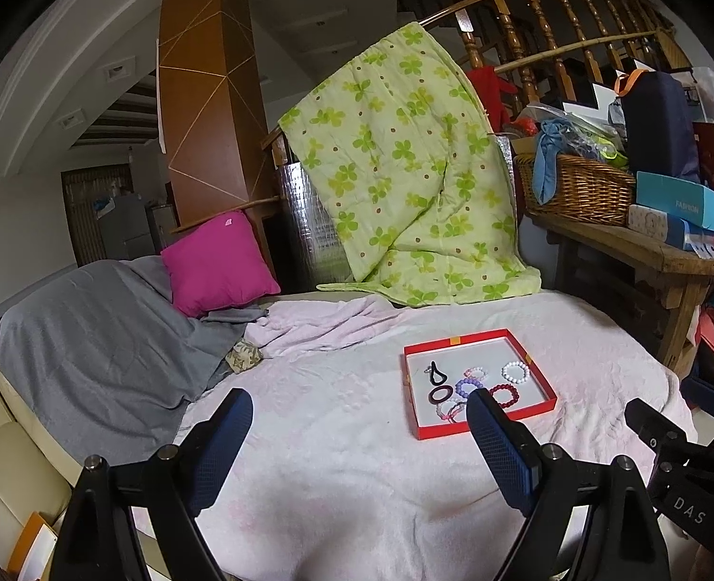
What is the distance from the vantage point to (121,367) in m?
0.56

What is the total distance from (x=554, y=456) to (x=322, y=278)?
4.303ft

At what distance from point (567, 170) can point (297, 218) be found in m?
1.10

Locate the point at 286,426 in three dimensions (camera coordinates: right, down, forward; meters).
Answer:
(-0.142, 0.271, 0.530)

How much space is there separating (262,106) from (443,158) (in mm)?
932

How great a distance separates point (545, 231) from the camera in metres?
1.15

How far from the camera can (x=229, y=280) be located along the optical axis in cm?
93.2

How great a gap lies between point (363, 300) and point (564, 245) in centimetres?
101.0

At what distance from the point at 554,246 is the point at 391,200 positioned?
823 mm

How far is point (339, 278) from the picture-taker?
1308 mm

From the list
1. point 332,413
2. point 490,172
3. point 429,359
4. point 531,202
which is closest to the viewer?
point 332,413

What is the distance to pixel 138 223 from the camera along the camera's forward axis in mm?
3490

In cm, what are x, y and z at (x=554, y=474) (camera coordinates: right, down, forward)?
(5.3, 4.8, 5.2)

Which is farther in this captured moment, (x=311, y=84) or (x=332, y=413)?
(x=311, y=84)

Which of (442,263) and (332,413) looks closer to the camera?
(332,413)

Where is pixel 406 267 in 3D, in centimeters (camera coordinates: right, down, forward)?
(19.2, -8.9, 111.7)

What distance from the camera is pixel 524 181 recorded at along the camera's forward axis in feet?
3.00

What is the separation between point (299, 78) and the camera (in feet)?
11.01

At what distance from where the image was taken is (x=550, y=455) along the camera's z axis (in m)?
0.06

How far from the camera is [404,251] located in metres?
1.15

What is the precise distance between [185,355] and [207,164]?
30.35 inches

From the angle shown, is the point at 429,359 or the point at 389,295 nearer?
the point at 429,359

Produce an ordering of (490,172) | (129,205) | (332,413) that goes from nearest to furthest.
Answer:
(332,413) < (490,172) < (129,205)
